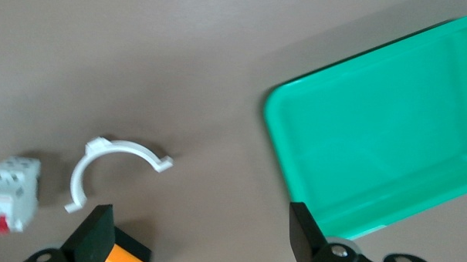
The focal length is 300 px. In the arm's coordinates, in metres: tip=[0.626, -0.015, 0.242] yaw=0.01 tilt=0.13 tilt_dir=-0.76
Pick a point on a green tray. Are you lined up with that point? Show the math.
Green tray: at (368, 129)
Going straight down, the gripper lands at: (194, 106)
Gap right in the image ≈ 0.255 m
Gap up in the image ≈ -0.044 m
Image right, in the arm's axes = (cos(yaw), sin(yaw)) = (cos(0.01), sin(0.01)) = (1.000, 0.010)
Image up, in the arm's axes = (-sin(yaw), cos(yaw)) = (-0.010, 1.000)
Move = gap right × image right + gap up × image up = 0.255 × (1.000, 0.010) + (-0.044) × (-0.010, 1.000) = (0.255, -0.041) m
Target = tip + move = (0.626, -0.015) + (0.255, -0.041) = (0.881, -0.056) m
Length of the move = √(0.255² + (-0.041)²) = 0.258 m
Lined up (within 0.02 m)? 0.258 ≥ 0.02, so no
